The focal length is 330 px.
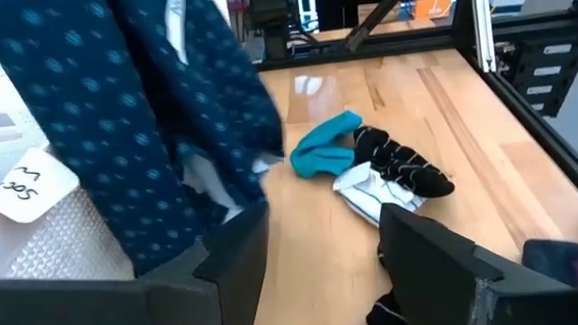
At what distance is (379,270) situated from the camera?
1.125 ft

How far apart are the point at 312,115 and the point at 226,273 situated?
0.547 metres

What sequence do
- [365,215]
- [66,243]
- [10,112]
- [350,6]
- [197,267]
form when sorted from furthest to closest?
[350,6], [365,215], [10,112], [66,243], [197,267]

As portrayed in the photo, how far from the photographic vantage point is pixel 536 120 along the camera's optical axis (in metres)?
0.512

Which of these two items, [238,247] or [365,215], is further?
[365,215]

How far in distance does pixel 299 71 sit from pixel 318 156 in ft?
1.160

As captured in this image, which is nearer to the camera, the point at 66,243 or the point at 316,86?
the point at 66,243

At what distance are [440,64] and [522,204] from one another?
404mm

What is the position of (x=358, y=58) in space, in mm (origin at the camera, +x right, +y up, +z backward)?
(162, 240, -768)

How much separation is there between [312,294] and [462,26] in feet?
2.308

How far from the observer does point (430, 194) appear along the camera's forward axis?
0.378m

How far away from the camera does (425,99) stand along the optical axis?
60.0 centimetres

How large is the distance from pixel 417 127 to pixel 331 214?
233 millimetres

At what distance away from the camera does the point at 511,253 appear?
0.341m

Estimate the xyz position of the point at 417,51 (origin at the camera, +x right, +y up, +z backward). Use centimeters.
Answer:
(29.5, 25.5, -76.1)

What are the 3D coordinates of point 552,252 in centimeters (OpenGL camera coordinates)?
(23.1, -7.9, -28.6)

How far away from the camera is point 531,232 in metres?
0.359

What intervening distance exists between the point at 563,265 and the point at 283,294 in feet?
0.815

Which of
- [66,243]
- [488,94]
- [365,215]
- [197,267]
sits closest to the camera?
[197,267]

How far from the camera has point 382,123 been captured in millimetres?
556

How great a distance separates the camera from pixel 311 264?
35.5 centimetres

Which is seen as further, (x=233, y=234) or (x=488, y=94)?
(x=488, y=94)

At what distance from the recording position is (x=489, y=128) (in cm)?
51.4
